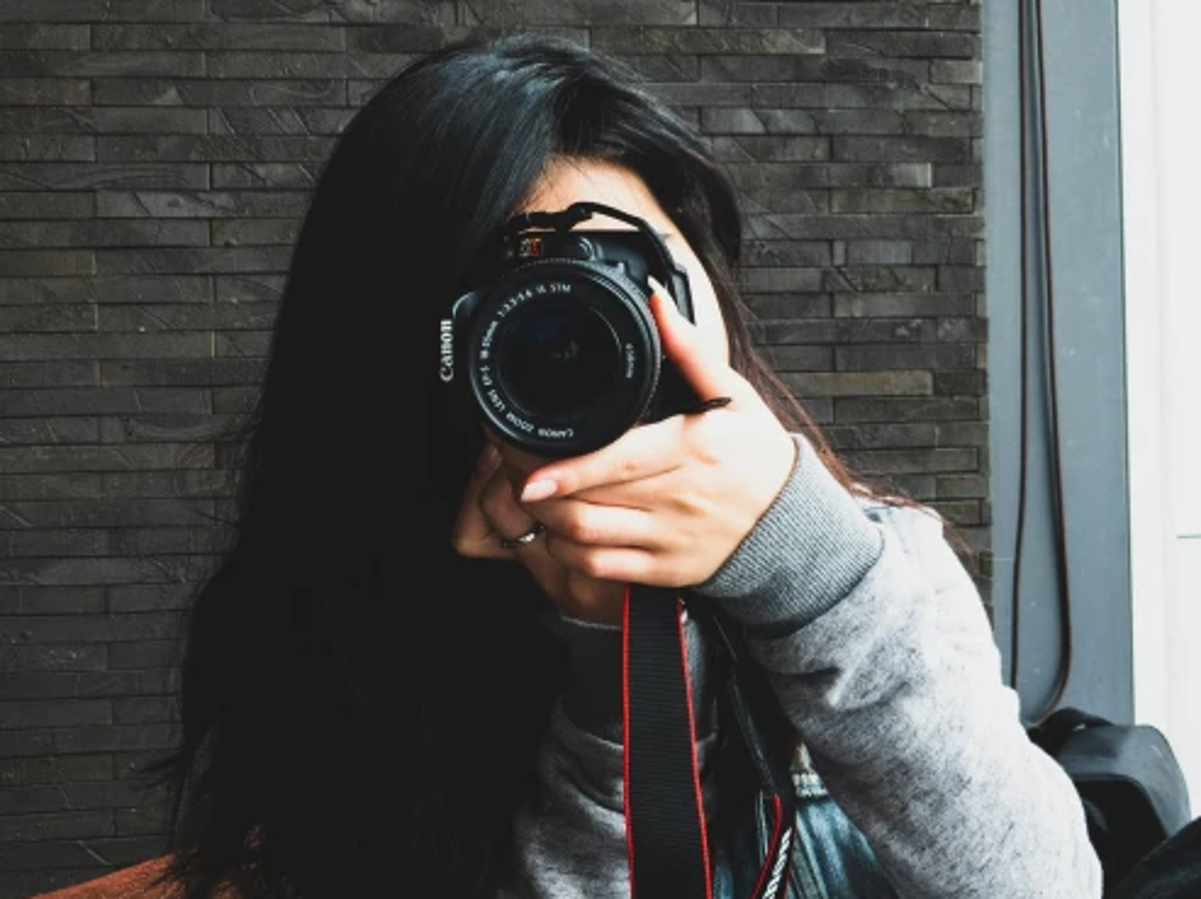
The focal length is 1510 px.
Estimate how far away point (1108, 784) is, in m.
1.188
